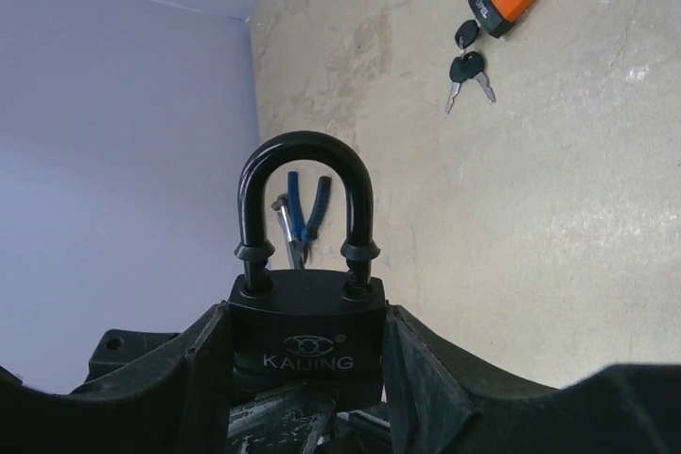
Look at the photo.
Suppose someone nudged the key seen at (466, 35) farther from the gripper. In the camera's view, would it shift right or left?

Right

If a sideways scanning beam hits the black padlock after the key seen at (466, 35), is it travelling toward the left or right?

Left

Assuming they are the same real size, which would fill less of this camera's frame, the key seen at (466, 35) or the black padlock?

The key

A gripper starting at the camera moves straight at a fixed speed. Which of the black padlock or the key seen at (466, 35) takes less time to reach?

The black padlock

